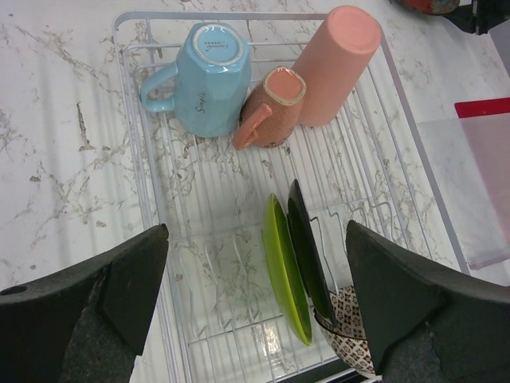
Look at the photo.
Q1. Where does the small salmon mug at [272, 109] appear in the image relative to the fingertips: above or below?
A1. In the image, the small salmon mug at [272, 109] is above the fingertips.

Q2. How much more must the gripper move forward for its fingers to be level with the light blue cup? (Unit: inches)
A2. That'd be 7 inches.

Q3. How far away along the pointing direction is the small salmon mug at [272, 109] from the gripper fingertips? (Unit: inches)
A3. Still 8 inches.

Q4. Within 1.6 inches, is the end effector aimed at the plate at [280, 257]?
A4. no

